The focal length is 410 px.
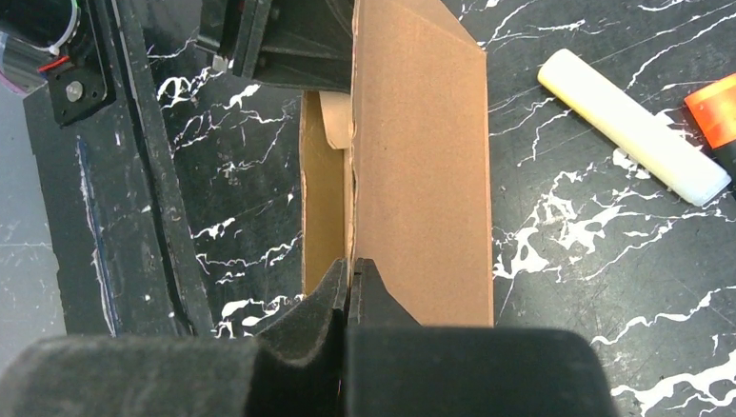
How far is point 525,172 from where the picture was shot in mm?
261

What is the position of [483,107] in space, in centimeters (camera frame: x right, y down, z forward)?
(6.4, -5.6, 22.7)

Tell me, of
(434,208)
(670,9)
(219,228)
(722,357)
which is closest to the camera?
(434,208)

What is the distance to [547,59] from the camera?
0.26 m

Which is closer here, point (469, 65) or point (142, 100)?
point (469, 65)

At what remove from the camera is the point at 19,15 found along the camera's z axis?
0.36m

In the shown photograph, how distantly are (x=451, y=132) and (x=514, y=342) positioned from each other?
18.0 cm

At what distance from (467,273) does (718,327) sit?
0.15 m

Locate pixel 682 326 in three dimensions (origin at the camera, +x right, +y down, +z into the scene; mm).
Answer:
(176, 66, 224)

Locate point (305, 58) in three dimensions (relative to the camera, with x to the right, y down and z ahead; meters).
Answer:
(-0.033, -0.080, 0.221)

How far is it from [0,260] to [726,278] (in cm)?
60.0

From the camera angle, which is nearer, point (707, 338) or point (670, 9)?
point (707, 338)

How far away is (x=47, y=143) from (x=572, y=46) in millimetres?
475

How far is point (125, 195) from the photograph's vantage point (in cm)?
37.4

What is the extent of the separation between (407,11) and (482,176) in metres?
0.09

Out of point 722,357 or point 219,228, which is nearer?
point 722,357

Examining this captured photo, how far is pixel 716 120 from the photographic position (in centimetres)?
21.9

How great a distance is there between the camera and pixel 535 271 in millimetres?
253

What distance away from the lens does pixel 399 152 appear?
0.583 ft

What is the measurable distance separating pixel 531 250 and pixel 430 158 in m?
0.11

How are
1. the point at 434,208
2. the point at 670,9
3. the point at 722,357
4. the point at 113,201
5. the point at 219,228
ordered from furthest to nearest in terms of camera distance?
1. the point at 113,201
2. the point at 219,228
3. the point at 670,9
4. the point at 722,357
5. the point at 434,208

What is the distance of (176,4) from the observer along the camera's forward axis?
1.234 feet

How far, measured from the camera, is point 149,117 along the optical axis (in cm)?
37.5
